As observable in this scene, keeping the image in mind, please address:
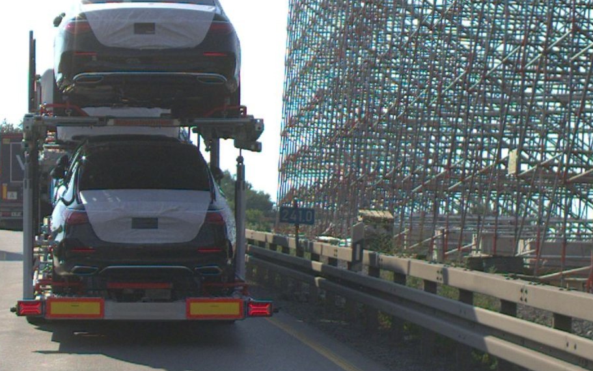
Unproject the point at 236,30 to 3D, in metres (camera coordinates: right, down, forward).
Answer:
(-0.58, -1.49, 21.60)

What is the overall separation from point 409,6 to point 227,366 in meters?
51.9

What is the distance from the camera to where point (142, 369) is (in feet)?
63.1

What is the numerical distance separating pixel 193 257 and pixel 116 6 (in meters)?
3.01

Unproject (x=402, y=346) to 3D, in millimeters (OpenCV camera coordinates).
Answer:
(1042, 1582, 22068)

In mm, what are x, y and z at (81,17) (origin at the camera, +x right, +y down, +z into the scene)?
(-2374, -1845, 24535)

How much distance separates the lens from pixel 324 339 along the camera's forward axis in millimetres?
23448

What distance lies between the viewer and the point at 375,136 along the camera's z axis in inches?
3089

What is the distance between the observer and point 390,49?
241 ft

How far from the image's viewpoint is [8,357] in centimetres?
2040

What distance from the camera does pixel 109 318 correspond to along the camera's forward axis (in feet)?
70.4

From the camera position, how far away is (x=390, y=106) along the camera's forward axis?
240 feet

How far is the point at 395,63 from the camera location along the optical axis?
73299 mm

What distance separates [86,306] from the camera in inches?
848
